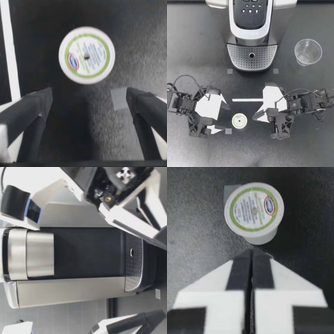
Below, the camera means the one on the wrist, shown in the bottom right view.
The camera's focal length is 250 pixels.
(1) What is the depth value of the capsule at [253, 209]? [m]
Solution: The camera is 0.211 m from the capsule at [253, 209].
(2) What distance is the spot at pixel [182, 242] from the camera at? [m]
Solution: Roughly 0.253 m from the viewpoint.
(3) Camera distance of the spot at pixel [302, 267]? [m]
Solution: Close to 0.226 m.
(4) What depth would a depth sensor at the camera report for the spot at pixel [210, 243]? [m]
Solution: Close to 0.248 m.
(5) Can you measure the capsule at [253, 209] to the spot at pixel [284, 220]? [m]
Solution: I get 0.045 m.
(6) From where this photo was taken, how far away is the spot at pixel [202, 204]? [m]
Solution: 0.262 m, roughly.
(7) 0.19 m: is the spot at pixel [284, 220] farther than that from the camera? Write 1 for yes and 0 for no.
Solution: 1
